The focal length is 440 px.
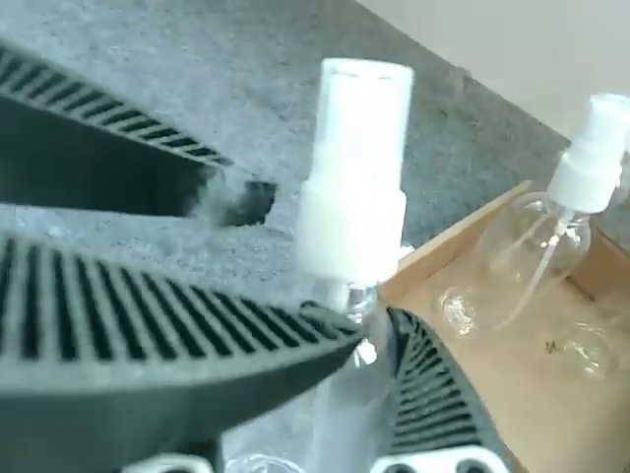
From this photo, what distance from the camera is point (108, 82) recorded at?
333 millimetres

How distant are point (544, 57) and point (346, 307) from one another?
0.390 meters

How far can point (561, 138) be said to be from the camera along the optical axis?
15.82 inches

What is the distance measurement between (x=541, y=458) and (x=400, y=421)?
183 mm

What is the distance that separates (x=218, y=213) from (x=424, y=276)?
19.0cm

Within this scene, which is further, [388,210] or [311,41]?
[311,41]

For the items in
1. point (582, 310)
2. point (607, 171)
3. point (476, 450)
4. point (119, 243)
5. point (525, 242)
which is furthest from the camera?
point (582, 310)

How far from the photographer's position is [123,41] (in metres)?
0.367

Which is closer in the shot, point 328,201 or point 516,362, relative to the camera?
point 328,201

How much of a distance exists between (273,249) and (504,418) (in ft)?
0.512

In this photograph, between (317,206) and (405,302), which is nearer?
(317,206)

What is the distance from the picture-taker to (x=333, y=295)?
89mm

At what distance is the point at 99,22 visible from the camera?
37.8cm

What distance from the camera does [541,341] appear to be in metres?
0.264

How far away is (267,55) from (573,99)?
26.9 cm

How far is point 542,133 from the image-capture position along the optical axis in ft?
1.314

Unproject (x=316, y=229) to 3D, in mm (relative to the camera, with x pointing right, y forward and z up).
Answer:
(-2, 85, 1)

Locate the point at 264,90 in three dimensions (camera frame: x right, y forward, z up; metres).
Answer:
(-0.051, 0.363, 0.120)

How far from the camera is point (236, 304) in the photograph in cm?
7.6

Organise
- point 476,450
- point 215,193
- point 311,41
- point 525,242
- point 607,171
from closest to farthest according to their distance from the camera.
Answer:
point 476,450 → point 215,193 → point 607,171 → point 525,242 → point 311,41

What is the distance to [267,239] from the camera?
10.73 inches

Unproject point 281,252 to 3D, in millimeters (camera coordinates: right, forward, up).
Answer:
(-27, 269, -10)
